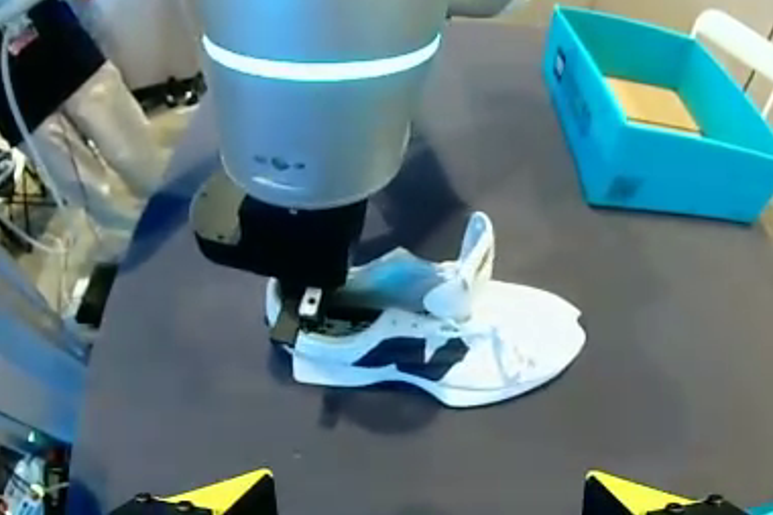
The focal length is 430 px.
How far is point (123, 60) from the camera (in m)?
1.638
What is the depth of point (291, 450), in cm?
38.3
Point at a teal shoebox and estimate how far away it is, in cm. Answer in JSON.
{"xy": [721, 169], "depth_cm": 44.1}
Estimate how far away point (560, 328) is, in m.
0.386
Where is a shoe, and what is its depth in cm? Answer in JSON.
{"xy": [505, 340], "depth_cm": 35.9}
